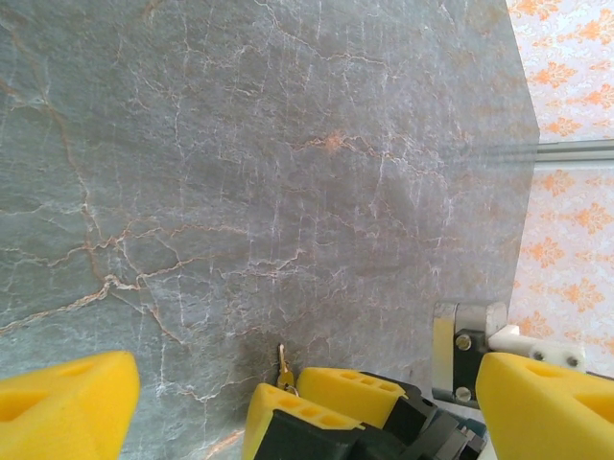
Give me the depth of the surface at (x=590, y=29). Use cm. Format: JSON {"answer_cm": 49.0}
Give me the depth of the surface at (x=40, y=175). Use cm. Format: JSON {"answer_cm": 12.3}
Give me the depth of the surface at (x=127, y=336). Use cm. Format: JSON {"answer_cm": 14.9}
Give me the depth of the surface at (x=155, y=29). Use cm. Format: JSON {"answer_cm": 14.7}
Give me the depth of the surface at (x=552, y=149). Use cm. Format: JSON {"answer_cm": 72.5}
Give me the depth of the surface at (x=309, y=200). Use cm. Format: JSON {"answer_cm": 22.5}
